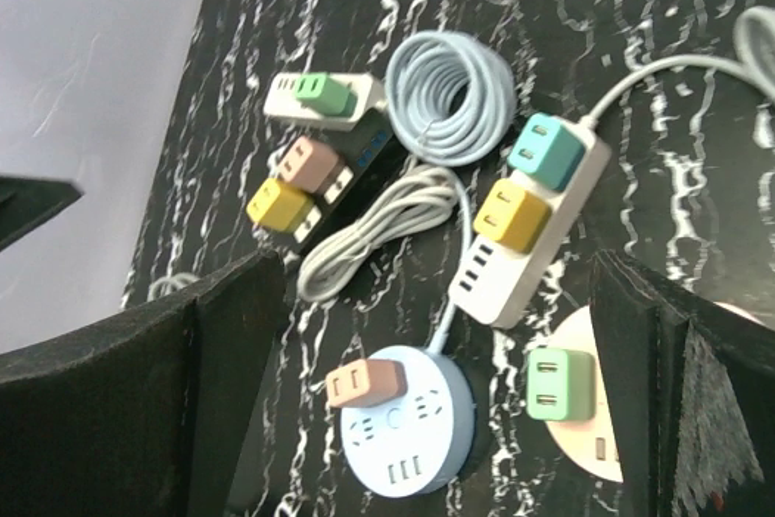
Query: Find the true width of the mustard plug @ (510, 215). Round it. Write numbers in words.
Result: Four centimetres.
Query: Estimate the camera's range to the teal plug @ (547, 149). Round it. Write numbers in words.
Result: Thirty-seven centimetres.
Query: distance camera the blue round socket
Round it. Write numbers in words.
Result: Forty-two centimetres.
